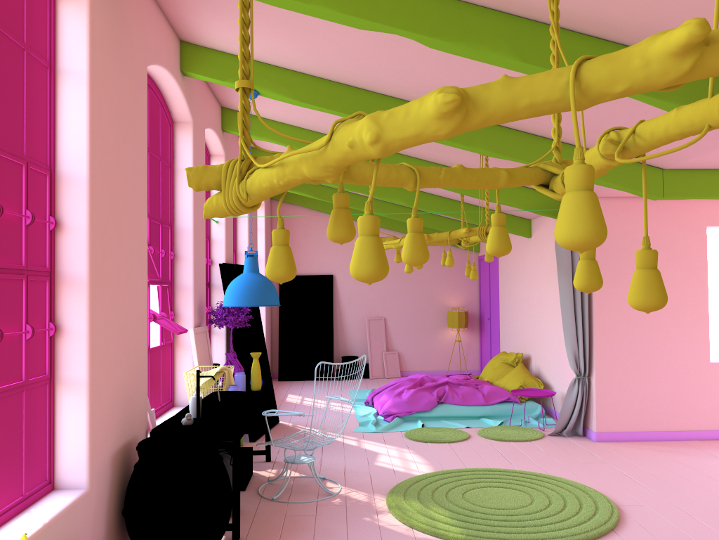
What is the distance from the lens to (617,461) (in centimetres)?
658

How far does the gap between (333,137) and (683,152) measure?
184 inches

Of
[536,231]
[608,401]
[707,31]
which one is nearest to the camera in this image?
[707,31]

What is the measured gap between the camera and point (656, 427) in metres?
7.47

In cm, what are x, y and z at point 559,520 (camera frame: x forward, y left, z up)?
(476, -153, -186)

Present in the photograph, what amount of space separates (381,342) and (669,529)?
8.79 meters

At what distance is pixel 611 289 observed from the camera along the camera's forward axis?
7488mm

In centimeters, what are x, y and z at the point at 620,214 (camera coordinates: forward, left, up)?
(752, -315, 75)

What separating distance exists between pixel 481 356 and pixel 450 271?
194 centimetres

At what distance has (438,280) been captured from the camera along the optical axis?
44.2 ft

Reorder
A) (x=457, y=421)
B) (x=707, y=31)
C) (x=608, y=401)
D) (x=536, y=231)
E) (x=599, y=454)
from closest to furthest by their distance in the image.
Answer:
(x=707, y=31)
(x=599, y=454)
(x=608, y=401)
(x=457, y=421)
(x=536, y=231)

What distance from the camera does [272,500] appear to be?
543 cm

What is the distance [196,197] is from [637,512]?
16.1 ft

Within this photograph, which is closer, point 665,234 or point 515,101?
point 515,101

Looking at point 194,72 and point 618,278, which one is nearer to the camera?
point 194,72

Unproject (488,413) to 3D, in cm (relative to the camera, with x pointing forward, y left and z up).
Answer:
(880, -182, -193)

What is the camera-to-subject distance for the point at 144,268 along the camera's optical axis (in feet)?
15.0

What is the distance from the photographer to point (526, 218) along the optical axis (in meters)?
9.81

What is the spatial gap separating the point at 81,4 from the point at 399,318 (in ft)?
34.2

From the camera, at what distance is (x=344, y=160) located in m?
1.61

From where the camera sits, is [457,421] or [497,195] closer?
[497,195]

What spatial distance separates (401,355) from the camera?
1341 centimetres

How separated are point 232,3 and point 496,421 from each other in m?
6.16
